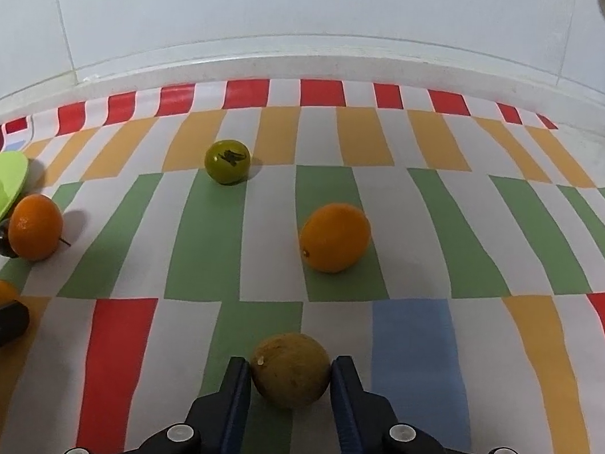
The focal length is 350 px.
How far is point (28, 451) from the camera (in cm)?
10.8
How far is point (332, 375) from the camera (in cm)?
11.4
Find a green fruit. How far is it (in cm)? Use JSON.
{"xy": [229, 156], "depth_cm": 20.8}
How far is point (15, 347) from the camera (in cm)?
14.3
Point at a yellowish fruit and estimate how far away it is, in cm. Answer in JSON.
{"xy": [289, 368], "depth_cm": 11.2}
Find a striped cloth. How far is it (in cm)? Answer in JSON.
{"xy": [511, 303], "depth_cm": 15.5}
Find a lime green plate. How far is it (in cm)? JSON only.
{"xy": [7, 187], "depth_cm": 22.6}
